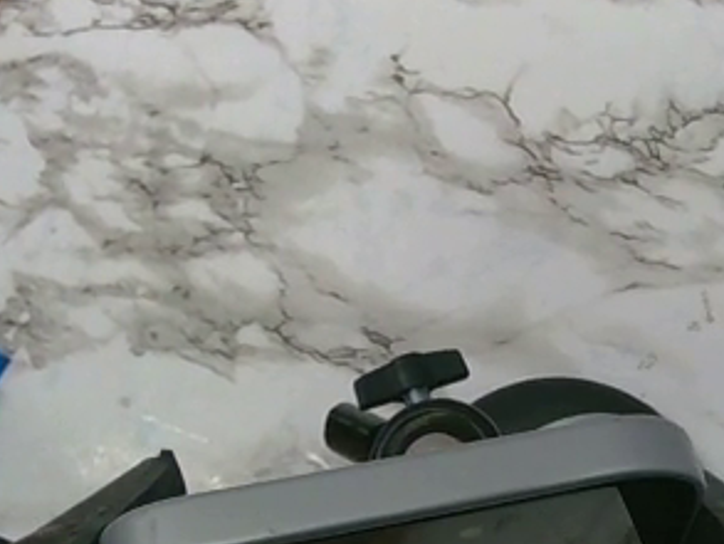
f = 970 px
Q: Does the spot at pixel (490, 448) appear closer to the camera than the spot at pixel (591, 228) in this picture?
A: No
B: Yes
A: B
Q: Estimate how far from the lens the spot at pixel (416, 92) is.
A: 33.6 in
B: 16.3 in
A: B
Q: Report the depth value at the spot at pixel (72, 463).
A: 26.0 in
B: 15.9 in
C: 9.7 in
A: B
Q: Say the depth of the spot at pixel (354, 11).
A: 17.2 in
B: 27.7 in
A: A
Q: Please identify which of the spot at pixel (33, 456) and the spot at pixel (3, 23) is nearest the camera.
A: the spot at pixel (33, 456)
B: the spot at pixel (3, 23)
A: A
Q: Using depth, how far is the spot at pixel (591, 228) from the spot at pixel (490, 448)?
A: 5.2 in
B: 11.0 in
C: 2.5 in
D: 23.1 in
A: B
